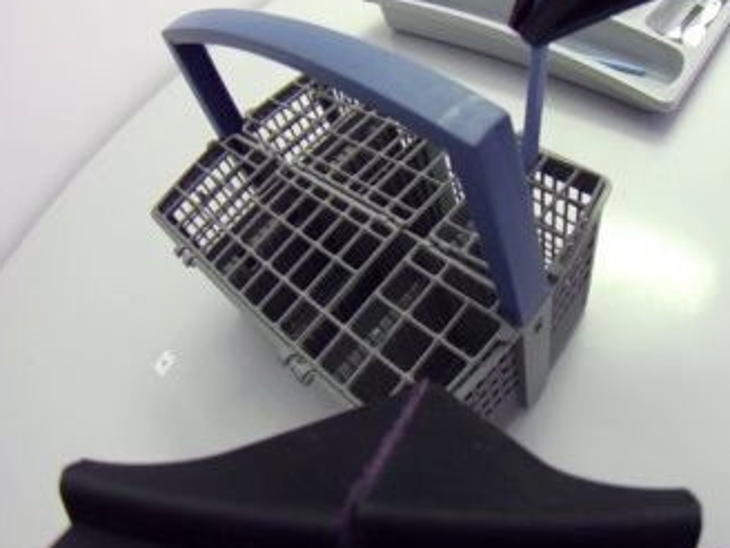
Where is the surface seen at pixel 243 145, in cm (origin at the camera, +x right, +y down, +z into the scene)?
(-7.6, -7.7, 29.7)

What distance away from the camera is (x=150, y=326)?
16.09 inches

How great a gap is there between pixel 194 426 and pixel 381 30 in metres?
0.471

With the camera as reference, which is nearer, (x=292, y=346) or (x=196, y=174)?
(x=292, y=346)

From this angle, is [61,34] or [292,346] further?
[61,34]

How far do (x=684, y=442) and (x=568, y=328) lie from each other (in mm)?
100

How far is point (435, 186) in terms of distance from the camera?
9.36 inches

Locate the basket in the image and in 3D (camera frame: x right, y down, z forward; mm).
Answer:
(379, 268), at (6, -2, 227)

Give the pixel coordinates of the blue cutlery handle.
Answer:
(533, 92)

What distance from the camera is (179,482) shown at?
0.147ft

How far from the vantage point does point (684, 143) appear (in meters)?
0.341

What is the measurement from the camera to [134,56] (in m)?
0.604

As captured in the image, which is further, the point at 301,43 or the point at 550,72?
the point at 550,72

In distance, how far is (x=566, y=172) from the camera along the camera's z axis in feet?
0.728

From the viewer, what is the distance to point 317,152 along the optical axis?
27.2 centimetres

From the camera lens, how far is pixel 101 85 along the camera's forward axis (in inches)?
23.07

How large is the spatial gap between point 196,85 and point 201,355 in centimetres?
20.3

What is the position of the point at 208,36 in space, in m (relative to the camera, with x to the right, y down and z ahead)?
(-0.070, -0.100, 0.193)
